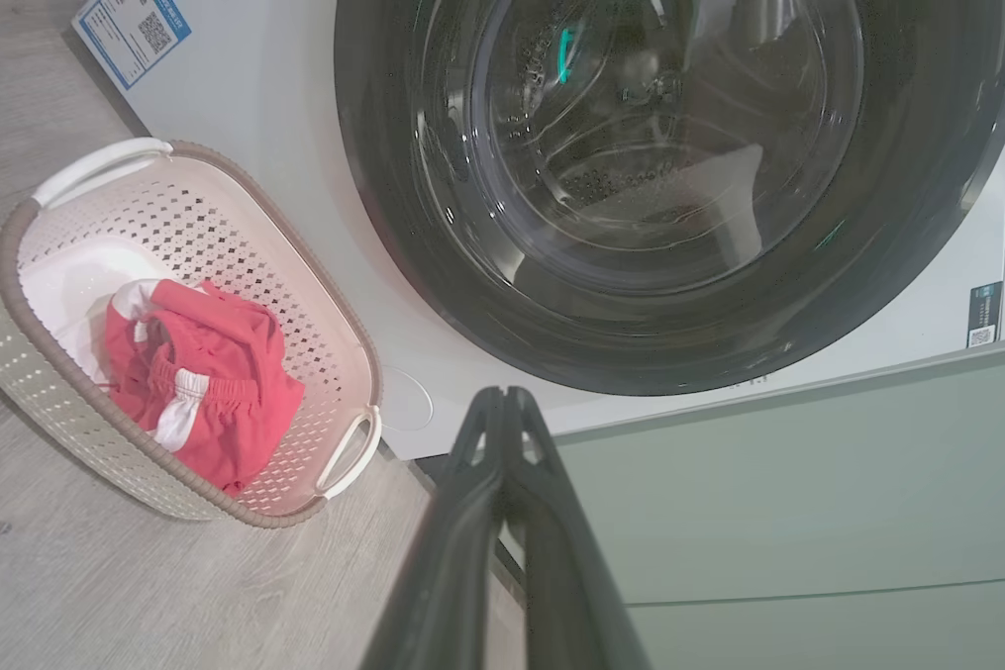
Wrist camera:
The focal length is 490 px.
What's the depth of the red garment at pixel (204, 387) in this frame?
About 36.4 centimetres.
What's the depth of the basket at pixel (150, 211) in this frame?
About 43.8 centimetres.
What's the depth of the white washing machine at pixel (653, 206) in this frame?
About 45.0 centimetres.
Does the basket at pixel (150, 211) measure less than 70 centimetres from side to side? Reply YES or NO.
YES
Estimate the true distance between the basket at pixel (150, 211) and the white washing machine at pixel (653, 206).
My estimate is 46.7 centimetres.
